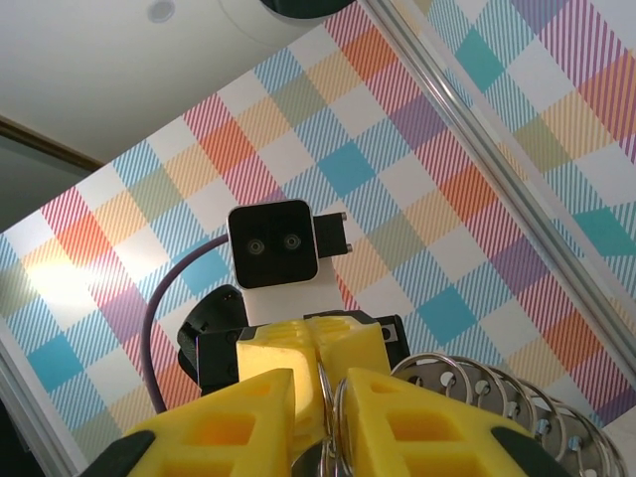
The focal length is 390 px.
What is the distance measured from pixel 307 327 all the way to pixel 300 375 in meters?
0.039

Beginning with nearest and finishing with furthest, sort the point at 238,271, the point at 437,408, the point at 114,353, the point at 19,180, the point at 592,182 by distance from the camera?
the point at 437,408 → the point at 238,271 → the point at 592,182 → the point at 114,353 → the point at 19,180

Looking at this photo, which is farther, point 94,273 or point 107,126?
point 107,126

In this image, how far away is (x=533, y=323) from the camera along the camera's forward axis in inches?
29.72

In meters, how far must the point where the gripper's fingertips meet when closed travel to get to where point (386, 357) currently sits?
0.043

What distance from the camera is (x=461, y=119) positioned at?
76.7 cm

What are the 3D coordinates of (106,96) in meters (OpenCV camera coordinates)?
(-1.129, -0.782, 2.117)

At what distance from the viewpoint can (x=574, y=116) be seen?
545 millimetres

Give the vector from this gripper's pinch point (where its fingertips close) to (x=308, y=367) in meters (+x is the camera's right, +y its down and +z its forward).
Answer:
(-0.003, 0.000, 0.013)

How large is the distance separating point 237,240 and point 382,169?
63.4 centimetres

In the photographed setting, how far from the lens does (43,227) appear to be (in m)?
0.796

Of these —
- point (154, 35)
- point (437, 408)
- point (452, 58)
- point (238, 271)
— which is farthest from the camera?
point (154, 35)

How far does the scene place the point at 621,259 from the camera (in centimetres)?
63.1

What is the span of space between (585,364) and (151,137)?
3.193ft

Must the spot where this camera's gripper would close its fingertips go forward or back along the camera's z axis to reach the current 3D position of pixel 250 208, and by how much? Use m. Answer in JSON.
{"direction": "forward", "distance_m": 0.100}

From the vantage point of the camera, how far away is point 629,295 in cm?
66.5

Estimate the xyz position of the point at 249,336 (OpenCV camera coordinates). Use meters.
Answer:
(-0.023, 0.035, 0.142)

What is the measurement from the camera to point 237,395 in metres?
0.076

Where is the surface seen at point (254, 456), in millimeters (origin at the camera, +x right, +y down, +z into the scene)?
(-9, 32, 57)

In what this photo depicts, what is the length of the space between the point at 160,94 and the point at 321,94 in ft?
6.073

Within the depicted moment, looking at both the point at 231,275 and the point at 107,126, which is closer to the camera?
the point at 231,275

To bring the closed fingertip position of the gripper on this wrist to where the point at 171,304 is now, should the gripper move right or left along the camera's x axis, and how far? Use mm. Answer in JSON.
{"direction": "left", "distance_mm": 284}

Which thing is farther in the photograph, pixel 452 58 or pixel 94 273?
pixel 94 273

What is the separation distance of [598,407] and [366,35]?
868mm

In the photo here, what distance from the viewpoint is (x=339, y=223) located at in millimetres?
207

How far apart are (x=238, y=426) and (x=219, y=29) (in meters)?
2.383

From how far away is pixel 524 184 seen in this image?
746mm
